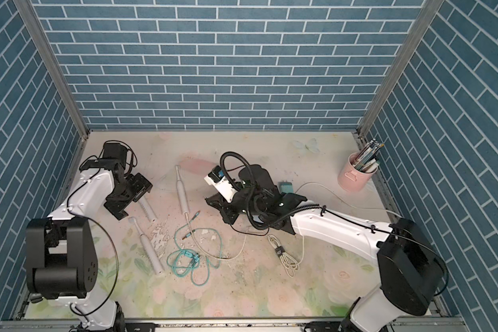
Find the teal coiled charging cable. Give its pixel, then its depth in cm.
(180, 260), 88.8 cm
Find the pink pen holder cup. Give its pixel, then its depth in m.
(349, 179), 1.002 m
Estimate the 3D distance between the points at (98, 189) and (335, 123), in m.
1.031
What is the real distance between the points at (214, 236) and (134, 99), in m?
0.609
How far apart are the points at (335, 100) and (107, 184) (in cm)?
92.8
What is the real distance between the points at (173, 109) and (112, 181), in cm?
59.7
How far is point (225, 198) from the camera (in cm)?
73.8
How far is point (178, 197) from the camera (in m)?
1.017
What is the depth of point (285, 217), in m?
0.596
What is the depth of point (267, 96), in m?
1.138
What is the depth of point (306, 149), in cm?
118.3
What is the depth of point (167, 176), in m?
1.089
